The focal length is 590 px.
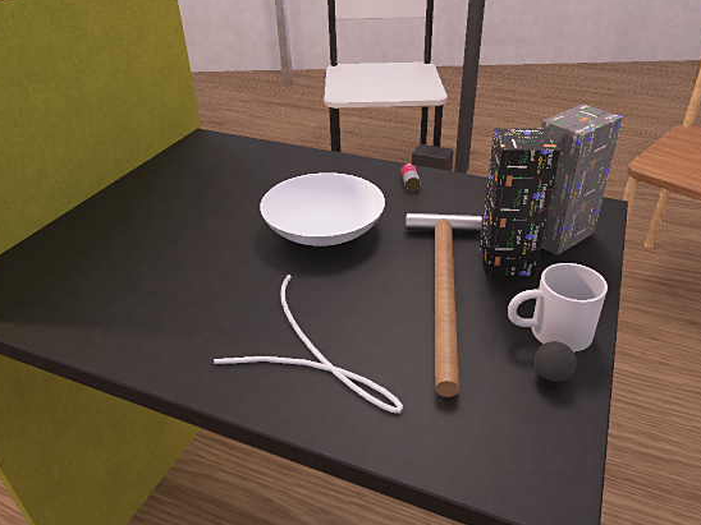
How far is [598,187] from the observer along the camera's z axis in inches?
31.60

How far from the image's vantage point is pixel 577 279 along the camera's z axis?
0.69 metres

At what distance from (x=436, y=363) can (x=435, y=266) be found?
180 millimetres

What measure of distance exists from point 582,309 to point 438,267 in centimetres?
19.9

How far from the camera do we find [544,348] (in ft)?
2.05

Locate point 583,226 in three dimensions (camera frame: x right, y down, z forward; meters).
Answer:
(0.335, -0.051, 0.832)

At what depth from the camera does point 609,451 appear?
1404 millimetres

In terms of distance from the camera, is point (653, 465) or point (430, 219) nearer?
point (430, 219)

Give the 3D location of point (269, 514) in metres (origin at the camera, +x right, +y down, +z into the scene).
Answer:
(-0.178, 0.554, 1.305)

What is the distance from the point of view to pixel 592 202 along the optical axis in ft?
2.67

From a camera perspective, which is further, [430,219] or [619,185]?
[619,185]

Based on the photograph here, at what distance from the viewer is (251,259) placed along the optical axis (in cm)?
83.3

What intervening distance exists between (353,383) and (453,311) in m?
0.15

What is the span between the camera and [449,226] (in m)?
0.85

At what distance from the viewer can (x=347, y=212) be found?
36.24 inches

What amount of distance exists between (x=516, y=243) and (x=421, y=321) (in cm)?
16.5

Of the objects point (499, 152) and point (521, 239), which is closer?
point (499, 152)
